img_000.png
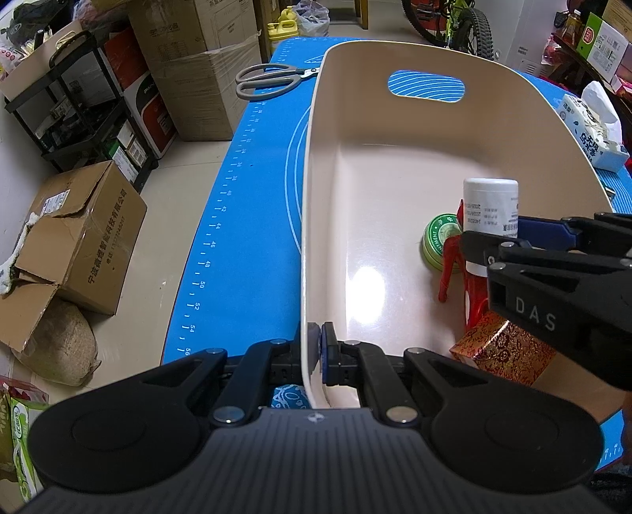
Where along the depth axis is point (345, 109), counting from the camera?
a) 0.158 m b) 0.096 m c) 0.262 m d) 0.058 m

c)

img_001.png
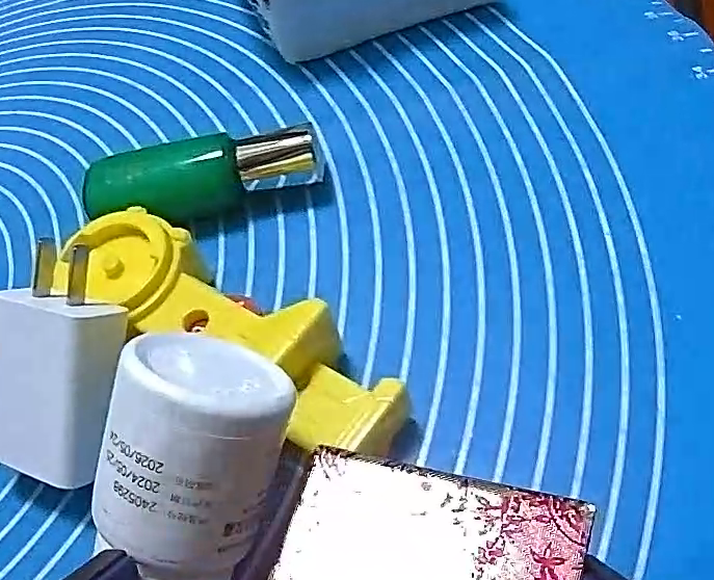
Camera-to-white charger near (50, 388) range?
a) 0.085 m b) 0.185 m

b)

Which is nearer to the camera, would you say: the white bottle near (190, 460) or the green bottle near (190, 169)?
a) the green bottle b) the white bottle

b)

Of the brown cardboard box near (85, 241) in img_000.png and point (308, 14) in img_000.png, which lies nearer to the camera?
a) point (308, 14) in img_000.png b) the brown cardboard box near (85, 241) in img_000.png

b)

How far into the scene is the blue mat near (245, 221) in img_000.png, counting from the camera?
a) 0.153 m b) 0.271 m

b)

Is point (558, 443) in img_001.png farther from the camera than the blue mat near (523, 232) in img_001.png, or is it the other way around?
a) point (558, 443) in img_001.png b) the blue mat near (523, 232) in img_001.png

b)

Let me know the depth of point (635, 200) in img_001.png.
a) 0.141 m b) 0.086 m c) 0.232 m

c)

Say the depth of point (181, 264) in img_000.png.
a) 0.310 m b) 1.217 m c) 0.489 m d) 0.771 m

d)

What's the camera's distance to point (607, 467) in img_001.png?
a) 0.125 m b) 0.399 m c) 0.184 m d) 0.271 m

c)

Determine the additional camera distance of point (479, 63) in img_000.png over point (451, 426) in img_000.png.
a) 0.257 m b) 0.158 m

b)

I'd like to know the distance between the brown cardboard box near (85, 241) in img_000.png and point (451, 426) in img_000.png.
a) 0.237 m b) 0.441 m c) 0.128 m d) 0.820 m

d)

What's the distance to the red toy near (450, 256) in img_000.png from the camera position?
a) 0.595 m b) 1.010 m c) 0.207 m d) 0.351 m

c)

